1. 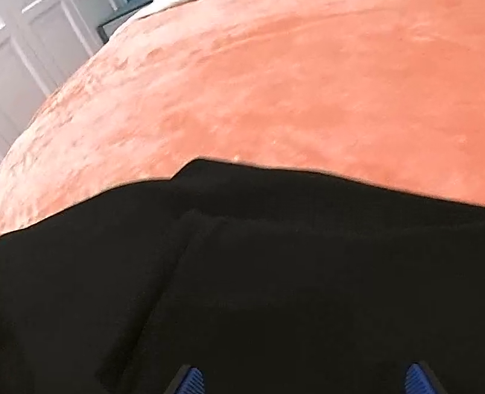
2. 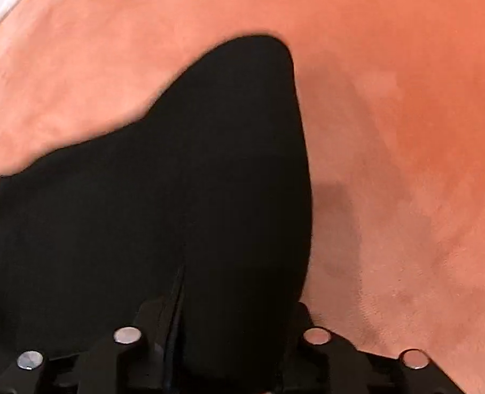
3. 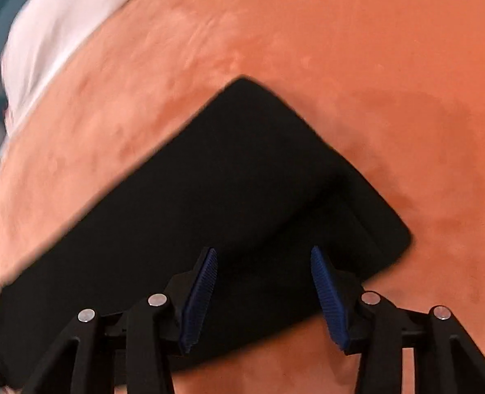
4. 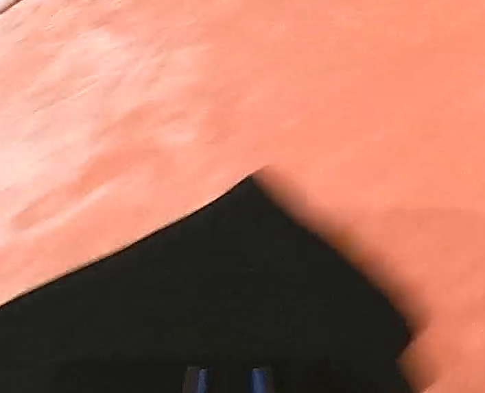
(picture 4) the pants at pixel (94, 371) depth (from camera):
6.7 in
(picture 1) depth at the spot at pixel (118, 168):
15.0 in
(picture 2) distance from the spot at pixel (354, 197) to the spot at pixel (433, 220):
1.6 in
